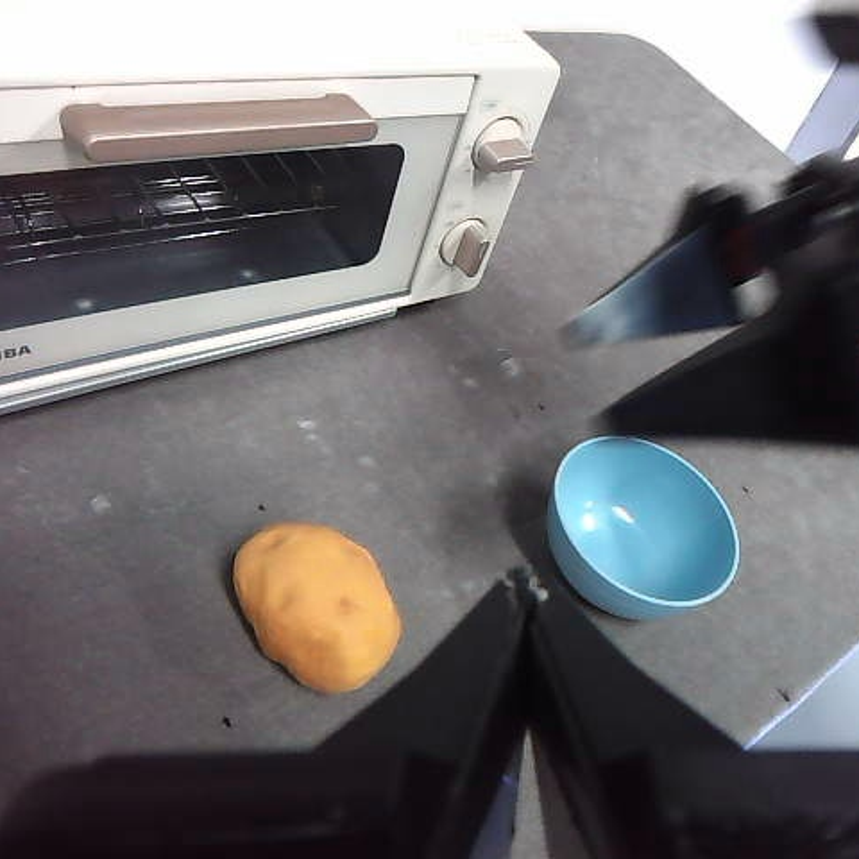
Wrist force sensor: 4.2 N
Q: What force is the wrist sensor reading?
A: 4.2 N
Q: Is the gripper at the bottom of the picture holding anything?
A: No, its jaws don't appear to be holding anything.
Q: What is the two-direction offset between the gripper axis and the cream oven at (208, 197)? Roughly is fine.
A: 0.16 meters to the left / 0.04 meters up
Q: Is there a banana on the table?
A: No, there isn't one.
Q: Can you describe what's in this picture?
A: Dark robot grippers reach over a grey tabletop that holds a cream toaster oven, an orange-brown potato-like object and a blue bowl.
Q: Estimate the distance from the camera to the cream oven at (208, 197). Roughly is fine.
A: 0.41 meters
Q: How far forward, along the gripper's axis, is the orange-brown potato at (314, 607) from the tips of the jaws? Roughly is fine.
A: 0.22 meters
